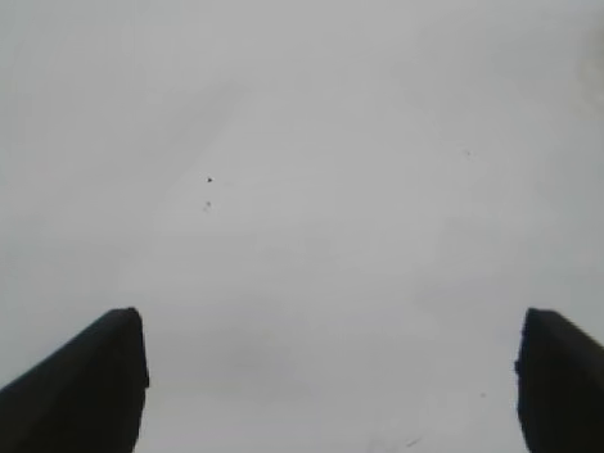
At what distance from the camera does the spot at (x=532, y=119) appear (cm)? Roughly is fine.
44
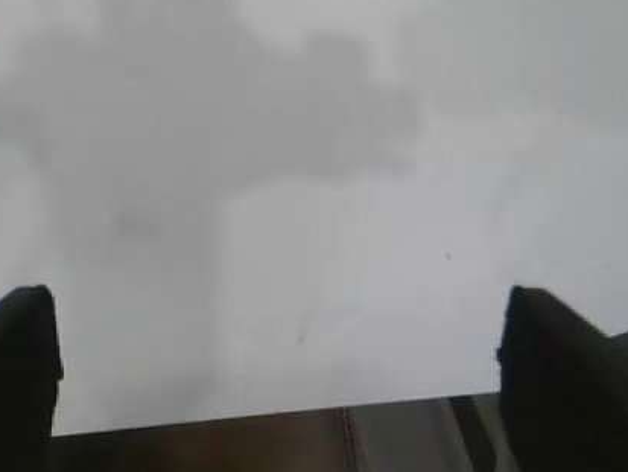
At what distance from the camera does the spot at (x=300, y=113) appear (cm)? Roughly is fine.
30
